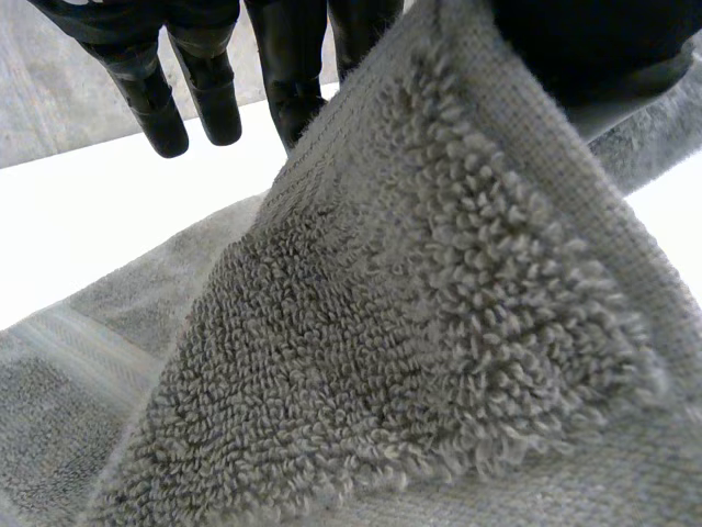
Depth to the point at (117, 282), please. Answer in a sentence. Seen from the camera, the point at (117, 282) lies at a depth of 12.3 in.
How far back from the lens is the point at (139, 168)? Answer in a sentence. The point at (139, 168) is at a depth of 24.1 in.
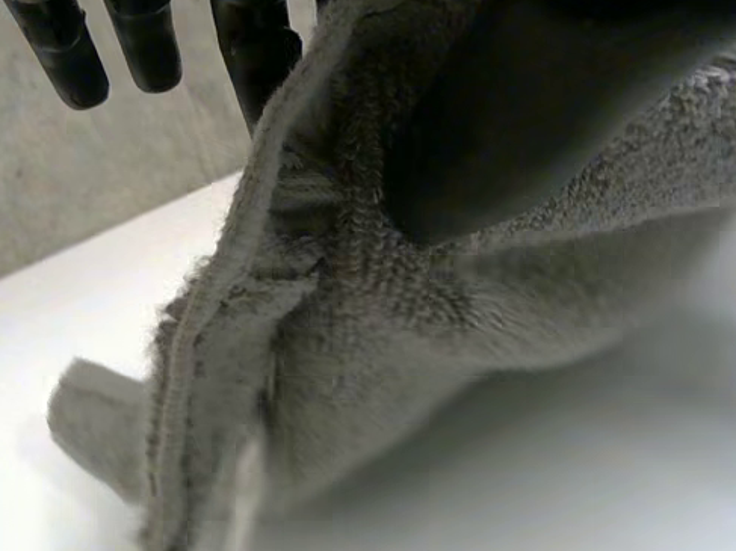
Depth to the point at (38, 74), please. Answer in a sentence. Seen from the camera, the point at (38, 74) lies at a depth of 23.9 in.
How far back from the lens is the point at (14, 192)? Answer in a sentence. The point at (14, 192) is at a depth of 24.6 in.
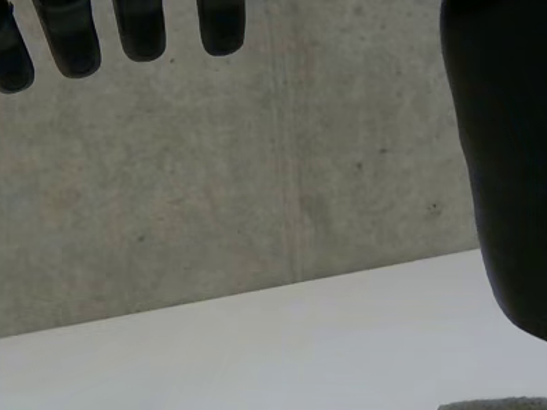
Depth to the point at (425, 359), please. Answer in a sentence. Seen from the camera, the point at (425, 359) lies at a depth of 22.9 in.
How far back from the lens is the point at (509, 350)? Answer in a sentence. The point at (509, 350) is at a depth of 23.5 in.
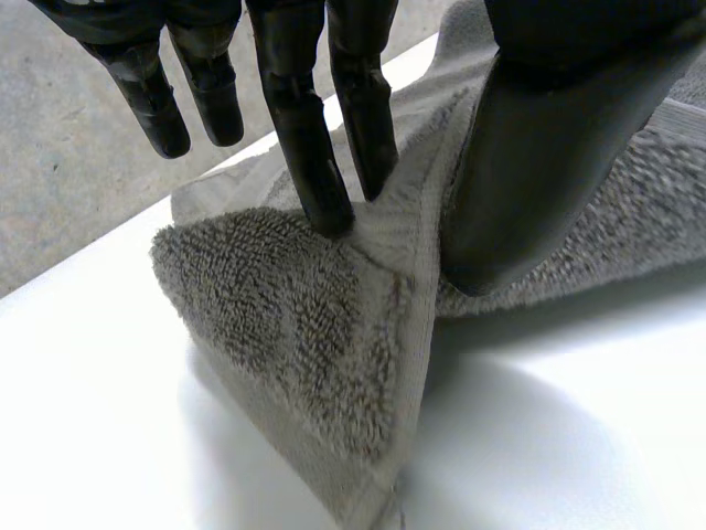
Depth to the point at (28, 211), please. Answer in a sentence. Seen from the camera, the point at (28, 211) lies at a depth of 20.7 in.
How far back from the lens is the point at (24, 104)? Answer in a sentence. The point at (24, 104) is at a depth of 19.9 in.
